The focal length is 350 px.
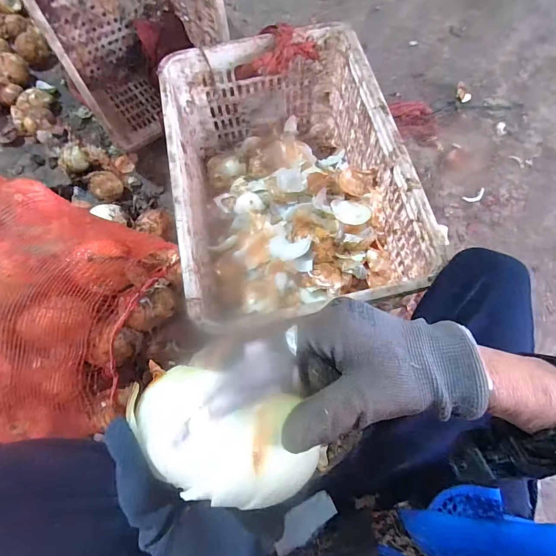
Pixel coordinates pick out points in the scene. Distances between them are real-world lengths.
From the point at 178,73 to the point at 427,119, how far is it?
601 millimetres

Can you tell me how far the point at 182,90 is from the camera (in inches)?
26.13

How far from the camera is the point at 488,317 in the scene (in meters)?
0.400

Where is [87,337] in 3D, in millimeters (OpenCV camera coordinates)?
(-302, 95, 553)

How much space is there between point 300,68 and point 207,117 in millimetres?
215

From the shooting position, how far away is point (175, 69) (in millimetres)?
628

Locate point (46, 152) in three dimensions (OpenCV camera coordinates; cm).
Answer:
(-60.4, -32.8, 90.8)

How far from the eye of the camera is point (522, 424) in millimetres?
216

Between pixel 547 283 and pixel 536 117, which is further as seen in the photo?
pixel 536 117

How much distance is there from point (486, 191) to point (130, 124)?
887 mm

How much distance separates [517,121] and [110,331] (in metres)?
1.027

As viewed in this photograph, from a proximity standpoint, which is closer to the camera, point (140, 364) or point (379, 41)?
point (140, 364)

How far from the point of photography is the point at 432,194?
0.836 m

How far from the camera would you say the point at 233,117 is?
0.760 meters

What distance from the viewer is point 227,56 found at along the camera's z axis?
63.2 cm

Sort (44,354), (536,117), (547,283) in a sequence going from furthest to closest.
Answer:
1. (536,117)
2. (547,283)
3. (44,354)

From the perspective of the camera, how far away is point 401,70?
95.7 cm

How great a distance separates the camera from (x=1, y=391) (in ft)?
1.596

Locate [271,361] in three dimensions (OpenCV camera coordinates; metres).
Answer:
(-0.004, 0.045, 0.190)

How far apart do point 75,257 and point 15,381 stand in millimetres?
195

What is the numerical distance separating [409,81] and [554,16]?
1.548 feet

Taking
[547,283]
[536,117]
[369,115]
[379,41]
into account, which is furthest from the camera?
[379,41]

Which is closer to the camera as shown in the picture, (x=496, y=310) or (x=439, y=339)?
(x=439, y=339)
